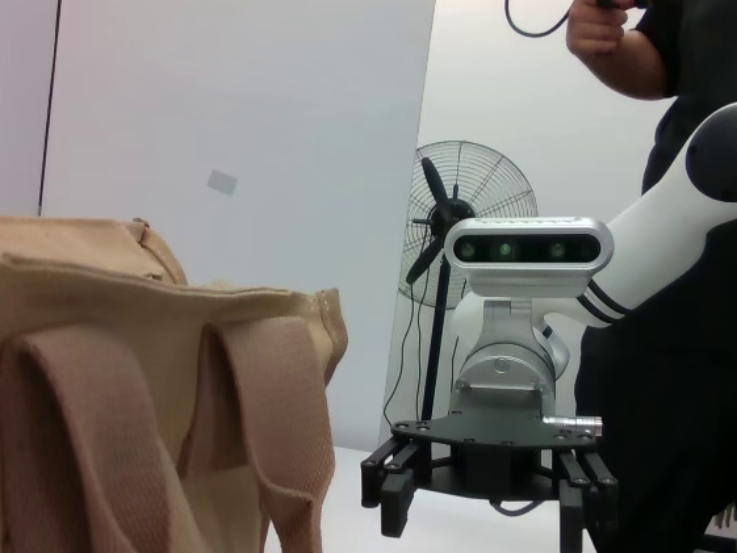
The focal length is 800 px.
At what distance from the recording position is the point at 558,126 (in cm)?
206.1

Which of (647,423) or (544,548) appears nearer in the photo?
(544,548)

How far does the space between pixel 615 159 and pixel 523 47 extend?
368mm

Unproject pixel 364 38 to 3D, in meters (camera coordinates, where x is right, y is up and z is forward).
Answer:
(-0.004, 0.247, 0.833)

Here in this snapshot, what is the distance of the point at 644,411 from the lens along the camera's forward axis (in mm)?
889

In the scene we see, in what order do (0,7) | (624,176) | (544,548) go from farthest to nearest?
(624,176), (0,7), (544,548)

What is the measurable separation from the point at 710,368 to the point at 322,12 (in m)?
0.552

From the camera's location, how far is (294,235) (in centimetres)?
85.6

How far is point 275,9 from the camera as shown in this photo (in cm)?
85.1

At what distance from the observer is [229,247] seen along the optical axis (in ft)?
2.860

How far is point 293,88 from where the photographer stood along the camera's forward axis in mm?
851

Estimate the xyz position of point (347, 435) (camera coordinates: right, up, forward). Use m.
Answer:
(-0.023, -0.171, 0.856)

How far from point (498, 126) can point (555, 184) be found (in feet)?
0.684

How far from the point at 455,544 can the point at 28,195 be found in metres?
0.595

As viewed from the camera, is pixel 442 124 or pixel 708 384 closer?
pixel 708 384

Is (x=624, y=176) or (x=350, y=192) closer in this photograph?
(x=350, y=192)

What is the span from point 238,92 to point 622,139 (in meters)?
1.416

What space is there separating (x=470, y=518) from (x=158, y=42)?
1.945 feet

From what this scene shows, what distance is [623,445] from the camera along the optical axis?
0.906 metres

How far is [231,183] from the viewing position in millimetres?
869

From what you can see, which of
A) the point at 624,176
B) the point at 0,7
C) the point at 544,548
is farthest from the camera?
the point at 624,176

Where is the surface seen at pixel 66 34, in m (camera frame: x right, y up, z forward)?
(-0.336, 0.269, 0.894)

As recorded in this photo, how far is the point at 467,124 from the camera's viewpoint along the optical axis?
6.875 feet
